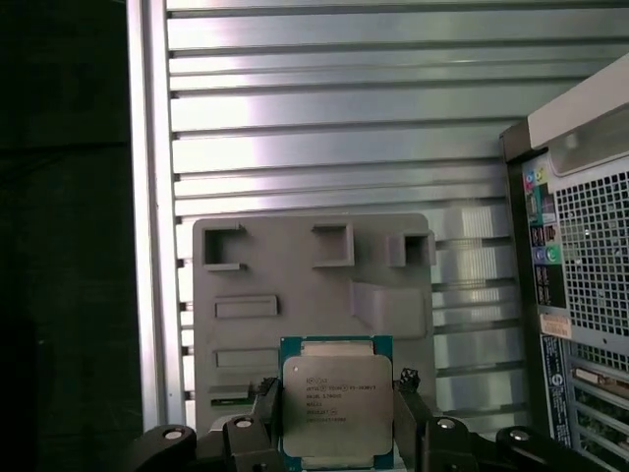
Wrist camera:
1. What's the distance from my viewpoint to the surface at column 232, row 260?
35.5 centimeters
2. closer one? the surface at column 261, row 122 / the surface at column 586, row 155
the surface at column 586, row 155
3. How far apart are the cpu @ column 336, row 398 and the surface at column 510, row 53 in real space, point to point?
39.4 centimeters
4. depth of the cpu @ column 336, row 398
14.9 centimeters
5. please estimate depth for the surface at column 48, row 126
116.8 centimeters
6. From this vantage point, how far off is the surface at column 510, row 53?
38.8 centimeters
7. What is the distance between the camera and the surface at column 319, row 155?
37.0 centimeters
